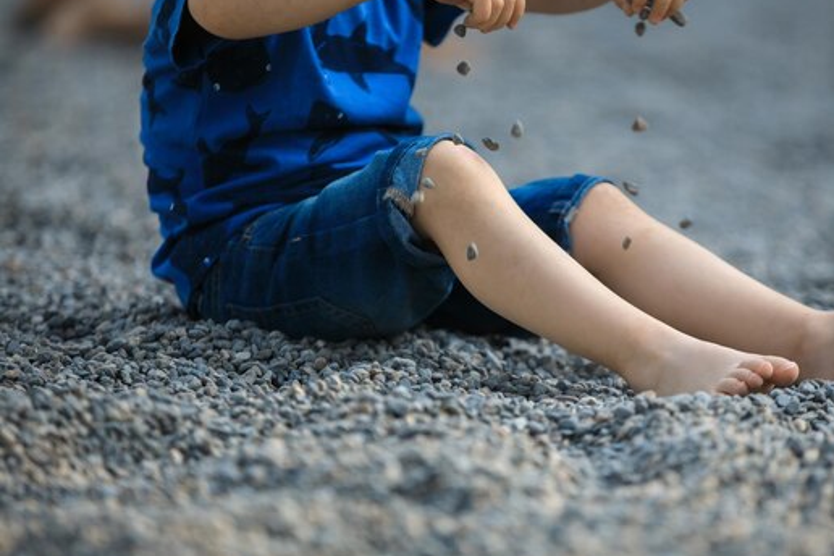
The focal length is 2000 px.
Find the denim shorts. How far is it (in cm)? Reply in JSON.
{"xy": [362, 257], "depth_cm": 141.8}
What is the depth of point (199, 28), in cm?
144.7
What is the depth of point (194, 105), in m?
1.505
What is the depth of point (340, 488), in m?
1.178
